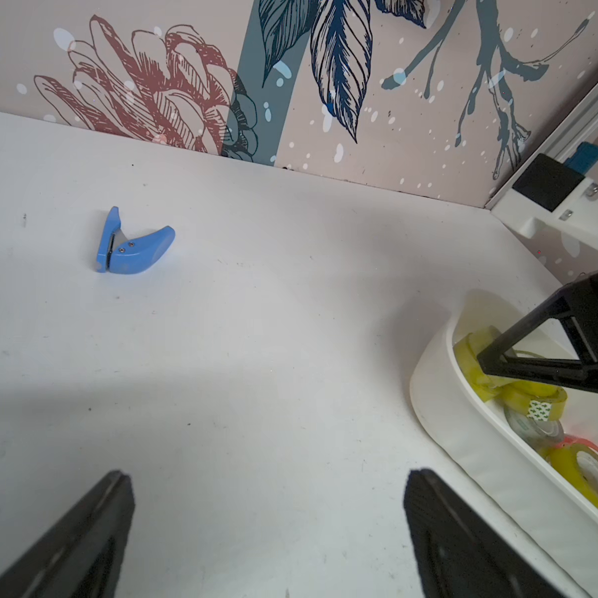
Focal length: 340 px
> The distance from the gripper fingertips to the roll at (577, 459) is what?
33.7 cm
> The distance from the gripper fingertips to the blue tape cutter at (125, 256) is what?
20.6 cm
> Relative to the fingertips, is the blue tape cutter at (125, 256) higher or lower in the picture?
higher
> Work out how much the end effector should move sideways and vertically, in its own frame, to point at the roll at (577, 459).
right by 26.4 cm and down by 16.2 cm
